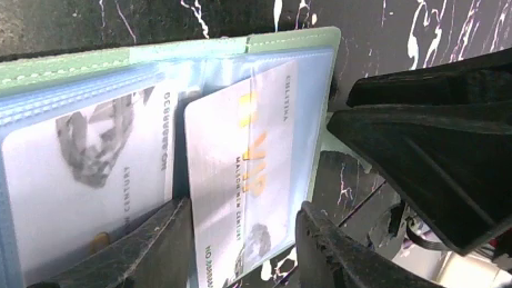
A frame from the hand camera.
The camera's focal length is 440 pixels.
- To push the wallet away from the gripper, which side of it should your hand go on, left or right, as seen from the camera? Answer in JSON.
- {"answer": "right"}
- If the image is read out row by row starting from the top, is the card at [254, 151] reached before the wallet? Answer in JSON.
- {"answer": "no"}
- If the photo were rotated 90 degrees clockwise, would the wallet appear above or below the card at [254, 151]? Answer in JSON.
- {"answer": "above"}
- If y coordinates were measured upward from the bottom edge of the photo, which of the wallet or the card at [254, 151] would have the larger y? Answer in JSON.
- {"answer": "the wallet"}
